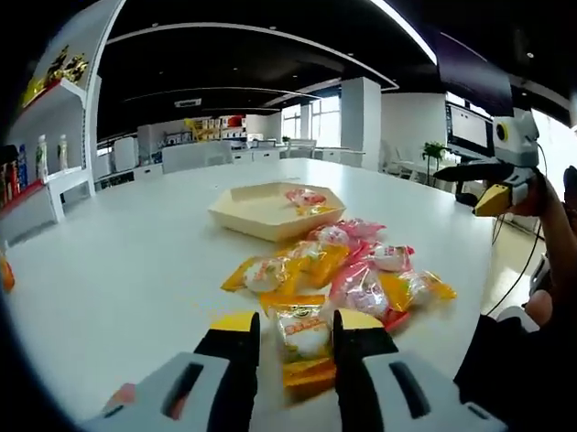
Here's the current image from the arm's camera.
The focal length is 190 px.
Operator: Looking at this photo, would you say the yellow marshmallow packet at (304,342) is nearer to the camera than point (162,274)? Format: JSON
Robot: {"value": true}
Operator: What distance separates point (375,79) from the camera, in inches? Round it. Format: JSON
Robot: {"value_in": 133}
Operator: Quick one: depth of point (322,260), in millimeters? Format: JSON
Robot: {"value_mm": 175}
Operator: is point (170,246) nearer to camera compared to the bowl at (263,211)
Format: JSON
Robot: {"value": true}
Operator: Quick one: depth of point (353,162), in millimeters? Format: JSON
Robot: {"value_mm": 3580}
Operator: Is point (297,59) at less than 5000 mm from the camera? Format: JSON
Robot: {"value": true}
